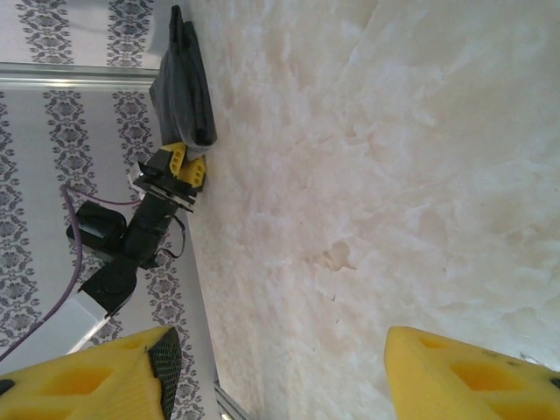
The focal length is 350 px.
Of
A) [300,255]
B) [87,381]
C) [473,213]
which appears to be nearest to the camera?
[87,381]

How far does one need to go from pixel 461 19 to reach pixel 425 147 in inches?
2.77

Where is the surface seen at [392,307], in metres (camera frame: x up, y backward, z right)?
(-0.071, -0.260, 0.085)

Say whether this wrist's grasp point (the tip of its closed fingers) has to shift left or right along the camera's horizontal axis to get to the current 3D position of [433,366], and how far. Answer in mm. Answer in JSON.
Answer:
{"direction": "right", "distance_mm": 30}

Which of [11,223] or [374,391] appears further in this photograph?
[11,223]

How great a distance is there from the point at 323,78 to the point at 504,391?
271mm

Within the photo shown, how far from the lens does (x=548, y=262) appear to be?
165 millimetres

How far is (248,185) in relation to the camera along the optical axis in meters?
0.45

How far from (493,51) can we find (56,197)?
77.8 centimetres

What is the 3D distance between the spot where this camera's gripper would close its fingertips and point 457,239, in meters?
0.15

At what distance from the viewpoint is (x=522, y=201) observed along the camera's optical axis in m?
0.17

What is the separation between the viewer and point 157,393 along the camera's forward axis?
0.08 m

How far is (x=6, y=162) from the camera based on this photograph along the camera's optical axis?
0.67 m

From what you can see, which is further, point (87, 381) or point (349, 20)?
point (349, 20)

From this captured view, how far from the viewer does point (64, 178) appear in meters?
0.71

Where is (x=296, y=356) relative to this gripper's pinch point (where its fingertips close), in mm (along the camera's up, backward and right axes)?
(-137, -320, 19)

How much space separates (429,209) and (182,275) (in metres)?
0.67

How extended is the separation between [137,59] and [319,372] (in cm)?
72.2

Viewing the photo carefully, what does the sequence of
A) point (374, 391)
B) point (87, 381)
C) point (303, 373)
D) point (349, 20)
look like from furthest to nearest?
1. point (303, 373)
2. point (374, 391)
3. point (349, 20)
4. point (87, 381)

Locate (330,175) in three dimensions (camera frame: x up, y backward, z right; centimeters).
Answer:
(3.3, -30.1, 4.4)

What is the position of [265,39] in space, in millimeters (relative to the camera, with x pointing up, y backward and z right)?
(182, -359, -15)

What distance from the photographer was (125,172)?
77.0cm

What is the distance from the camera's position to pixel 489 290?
192 millimetres

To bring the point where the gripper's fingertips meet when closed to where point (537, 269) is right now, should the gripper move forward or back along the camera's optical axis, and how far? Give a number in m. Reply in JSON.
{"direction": "forward", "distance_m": 0.076}

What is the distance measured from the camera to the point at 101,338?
0.70 metres

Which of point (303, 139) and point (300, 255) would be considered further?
point (300, 255)

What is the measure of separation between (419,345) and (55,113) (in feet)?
2.80
